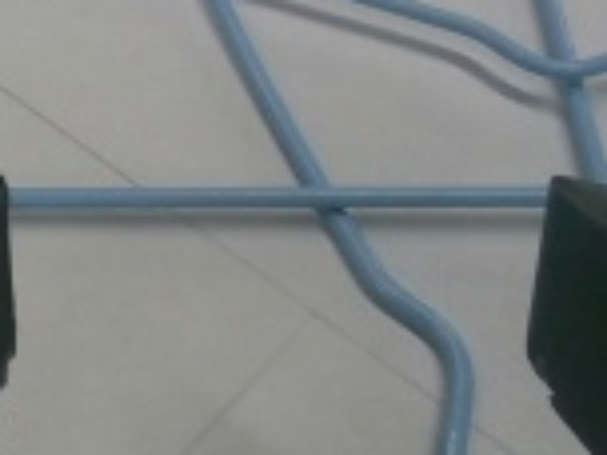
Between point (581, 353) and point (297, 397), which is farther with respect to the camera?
point (297, 397)

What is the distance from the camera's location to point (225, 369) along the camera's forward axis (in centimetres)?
16.2

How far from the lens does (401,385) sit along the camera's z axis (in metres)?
0.16

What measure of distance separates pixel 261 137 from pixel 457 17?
0.200ft

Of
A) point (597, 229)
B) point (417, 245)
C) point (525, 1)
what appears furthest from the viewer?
point (525, 1)

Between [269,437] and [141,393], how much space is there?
24mm

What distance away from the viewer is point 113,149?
0.19 meters

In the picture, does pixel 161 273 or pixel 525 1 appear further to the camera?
pixel 525 1

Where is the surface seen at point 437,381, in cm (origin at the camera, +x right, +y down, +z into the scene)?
(2.4, 2.8, 16.5)

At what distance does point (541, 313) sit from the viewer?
10.6cm

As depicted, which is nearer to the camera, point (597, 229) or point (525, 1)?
point (597, 229)

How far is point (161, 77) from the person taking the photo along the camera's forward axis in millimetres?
204

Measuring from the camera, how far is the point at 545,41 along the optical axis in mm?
221

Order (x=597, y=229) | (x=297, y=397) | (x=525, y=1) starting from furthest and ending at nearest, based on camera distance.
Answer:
(x=525, y=1), (x=297, y=397), (x=597, y=229)

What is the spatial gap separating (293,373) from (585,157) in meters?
0.08

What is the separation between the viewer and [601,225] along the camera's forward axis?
9.3 centimetres

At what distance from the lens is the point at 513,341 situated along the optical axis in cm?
17.0

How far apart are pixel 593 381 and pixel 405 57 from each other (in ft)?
0.43

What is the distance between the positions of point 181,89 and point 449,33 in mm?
68

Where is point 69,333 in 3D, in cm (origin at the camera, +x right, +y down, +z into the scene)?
(-4.5, 2.0, 16.3)

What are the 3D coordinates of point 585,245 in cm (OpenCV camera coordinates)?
(2.9, 0.2, 9.6)

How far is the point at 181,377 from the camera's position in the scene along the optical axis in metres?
0.16
